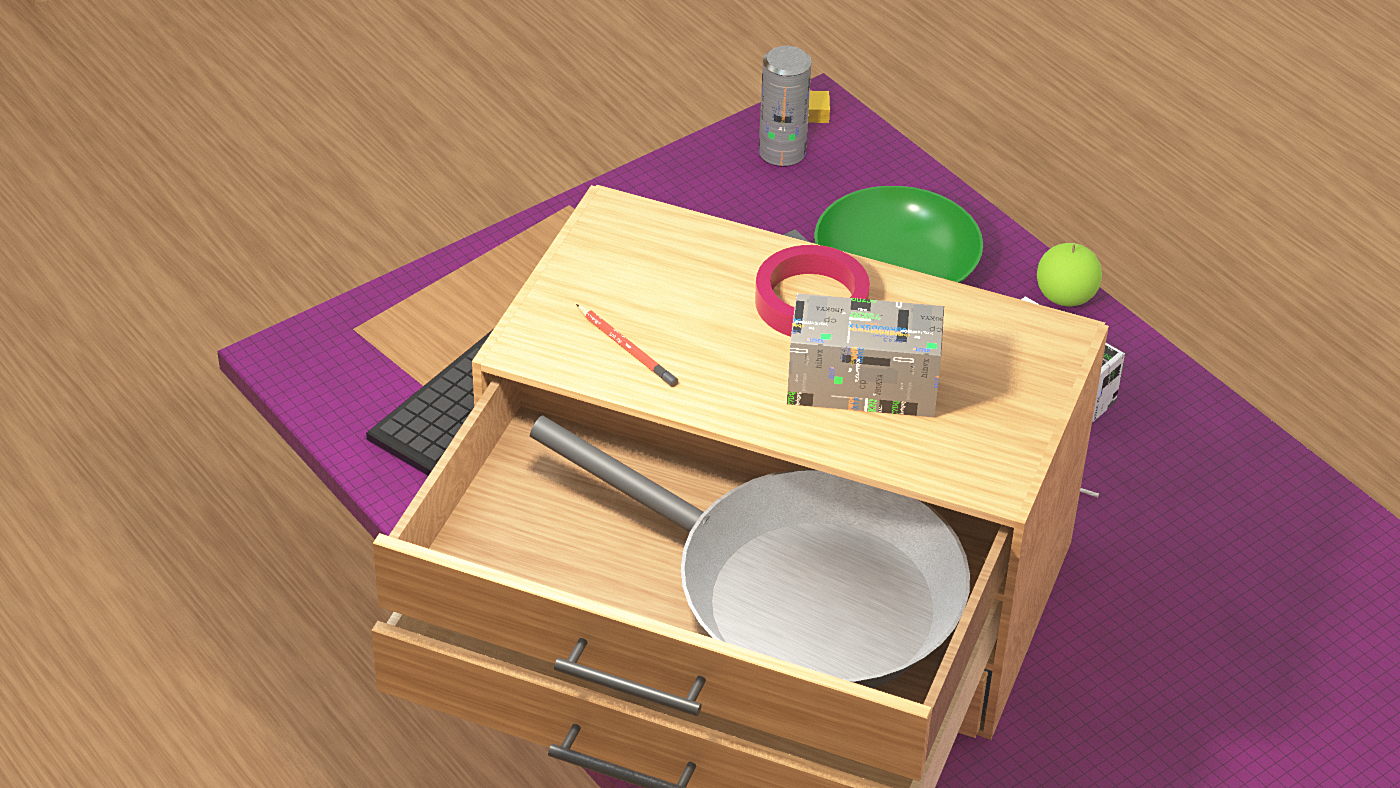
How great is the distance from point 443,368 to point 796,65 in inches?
20.47

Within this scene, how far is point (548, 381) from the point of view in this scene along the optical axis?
2.276 meters

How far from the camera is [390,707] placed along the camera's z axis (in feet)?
10.441

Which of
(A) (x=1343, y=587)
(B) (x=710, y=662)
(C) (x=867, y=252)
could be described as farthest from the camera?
(C) (x=867, y=252)

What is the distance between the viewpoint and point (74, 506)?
3.412m

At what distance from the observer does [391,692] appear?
88.62 inches

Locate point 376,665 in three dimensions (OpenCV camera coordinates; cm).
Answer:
(-27.5, 23.0, 223.3)

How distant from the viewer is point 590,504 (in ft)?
7.524

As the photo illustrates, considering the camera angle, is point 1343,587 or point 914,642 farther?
point 1343,587

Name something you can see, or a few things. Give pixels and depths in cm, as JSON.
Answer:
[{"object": "pan", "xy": [807, 565], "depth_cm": 224.1}, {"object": "bowl", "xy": [904, 230], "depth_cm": 285.4}]

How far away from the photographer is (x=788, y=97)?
9.417 ft

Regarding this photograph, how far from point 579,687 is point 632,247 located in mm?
449

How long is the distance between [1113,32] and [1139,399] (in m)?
1.646

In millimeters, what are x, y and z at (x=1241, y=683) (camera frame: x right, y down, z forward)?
(497, 266, 2415)

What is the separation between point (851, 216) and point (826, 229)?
42 millimetres

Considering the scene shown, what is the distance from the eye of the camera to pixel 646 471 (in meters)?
2.324

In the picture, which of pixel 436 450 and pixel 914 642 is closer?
pixel 914 642

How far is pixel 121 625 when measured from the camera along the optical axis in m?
3.267
